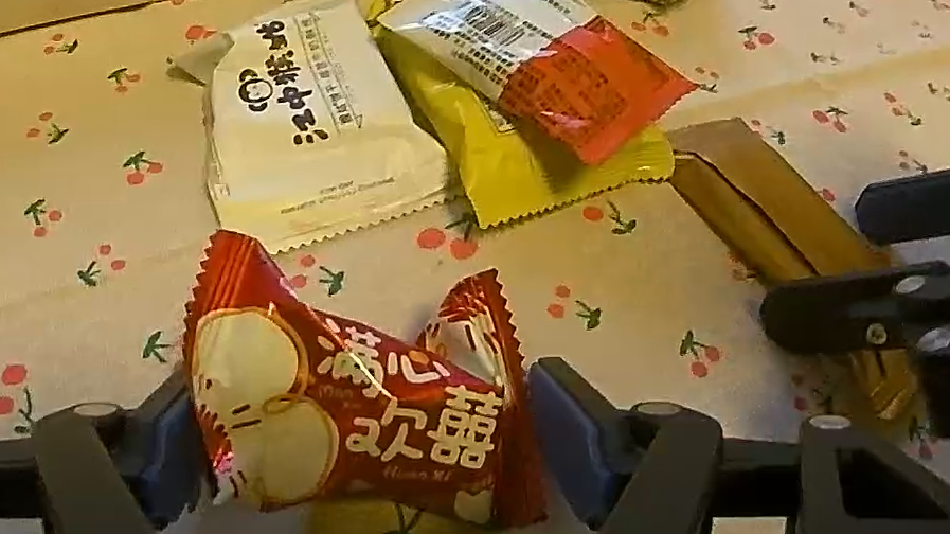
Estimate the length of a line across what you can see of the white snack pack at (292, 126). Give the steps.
True size ≈ 4.8 cm
Edges: (208, 155), (401, 91)
Size in the image = √((401 − 208)² + (155 − 91)²) = 203 px
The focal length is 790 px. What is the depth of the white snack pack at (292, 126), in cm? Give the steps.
Depth = focal length × true size / size in the image = 790 × 4.8 / 203 = 18.7 cm
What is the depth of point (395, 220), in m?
0.177
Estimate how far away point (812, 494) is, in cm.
7.1
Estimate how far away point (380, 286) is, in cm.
16.5
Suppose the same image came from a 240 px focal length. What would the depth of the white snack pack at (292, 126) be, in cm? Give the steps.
Depth = focal length × true size / size in the image = 240 × 4.8 / 203 = 5.7 cm
